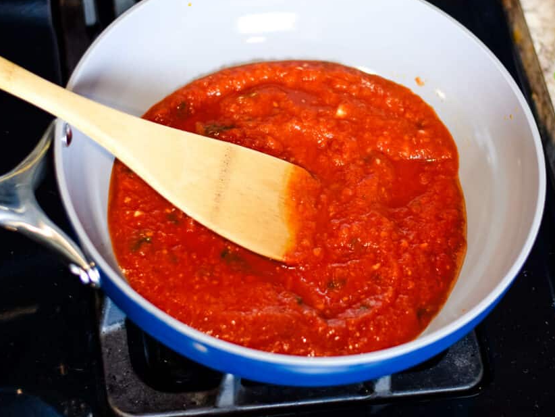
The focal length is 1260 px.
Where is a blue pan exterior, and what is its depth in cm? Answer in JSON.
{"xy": [280, 370], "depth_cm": 61.2}
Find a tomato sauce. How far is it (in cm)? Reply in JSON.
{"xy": [334, 214], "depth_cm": 70.1}
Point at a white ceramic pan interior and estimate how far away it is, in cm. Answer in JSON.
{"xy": [341, 38], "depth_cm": 78.4}
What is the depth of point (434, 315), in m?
0.68
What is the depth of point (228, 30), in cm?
77.4
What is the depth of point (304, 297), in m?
0.67
